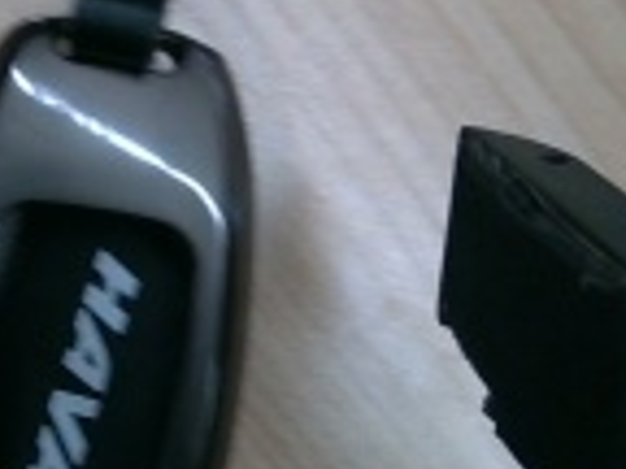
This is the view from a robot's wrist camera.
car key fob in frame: Yes.
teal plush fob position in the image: Not in this picture.
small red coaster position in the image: Not in this picture.
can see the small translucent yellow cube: No.
